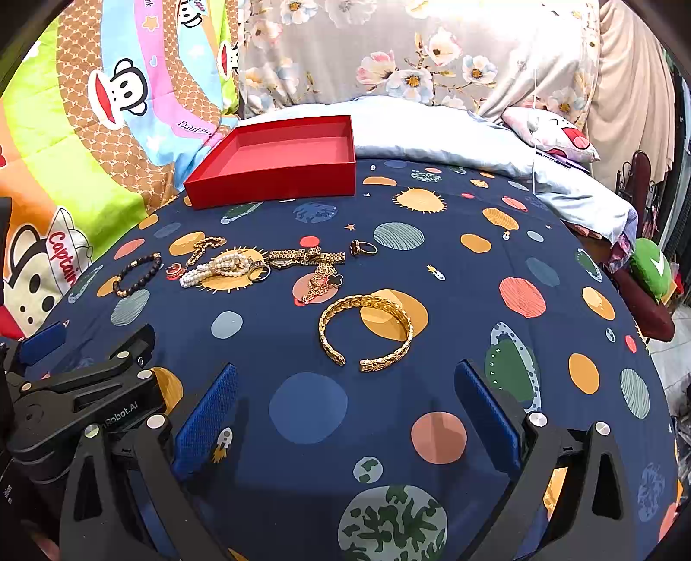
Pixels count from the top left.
The point at [292, 98] is at a depth of 1021 millimetres.
The depth at the point at [340, 435] is 122 millimetres.
A string stretched from the point at [292, 98] to the point at [567, 386] would measure 1392 millimetres.
Relative to the camera, the point at [547, 257] sits at a depth of 235 millimetres.
The camera sees the point at [555, 259] at a depth of 234 millimetres.
The z-distance from the camera to the point at [488, 291] is 196 millimetres.
